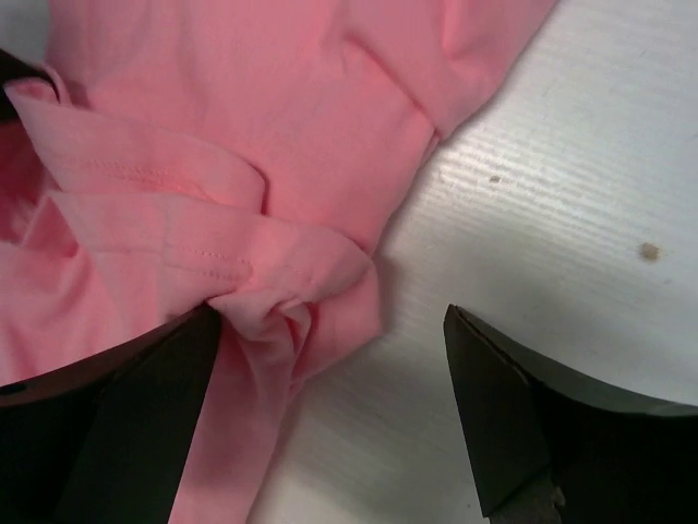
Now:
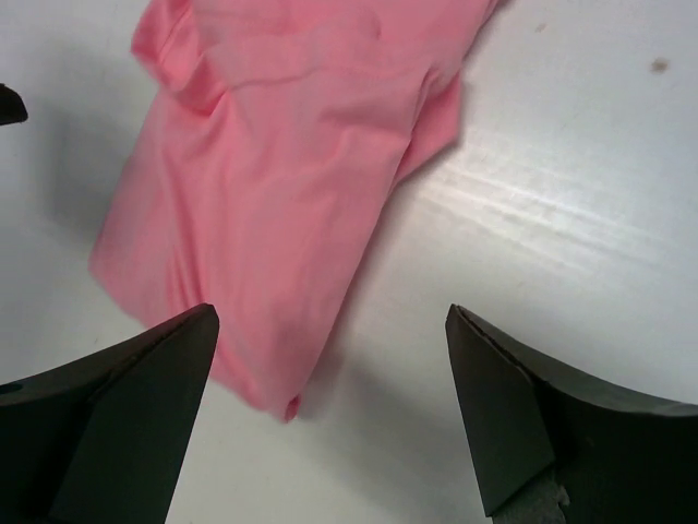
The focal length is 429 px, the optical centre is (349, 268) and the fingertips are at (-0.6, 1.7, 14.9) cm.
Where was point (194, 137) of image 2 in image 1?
[49, 300]
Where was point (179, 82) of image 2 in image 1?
[18, 238]
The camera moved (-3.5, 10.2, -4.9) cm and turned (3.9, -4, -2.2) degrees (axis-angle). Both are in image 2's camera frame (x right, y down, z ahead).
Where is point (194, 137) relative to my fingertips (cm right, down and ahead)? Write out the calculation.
In image 1: (49, 300)
Lens distortion: small
Without the rotation = (49, 300) rotated by (-3.9, 4, 2.2) degrees = (88, 317)
Shift in y = 317 − 137 = 180 px
Pixels from centre = 317 − 268 = 49 px
Depth = (focal length × move down − pixels from centre × move ahead) / shift = (429 × 10.2 − 49 × (-4.9)) / 180 = (4375.8 − (-240.1)) / 180 = 4615.9 / 180 = 25.6 cm
Right of the camera = (x − centre x) × depth / focal length = (194 − 349) × 25.6 / 429 = -9.2 cm
Down from the camera = (y − centre y) × depth / focal length = (137 − 268) × 25.6 / 429 = -7.8 cm
From the fingertips = (right, down, depth) − fingertips = (-9.2, -7.8, 25.6) − (-0.6, 1.7, 14.9) = (-8.6, -9.5, 10.7) cm
If I closed now, would that point be between the fingertips? no
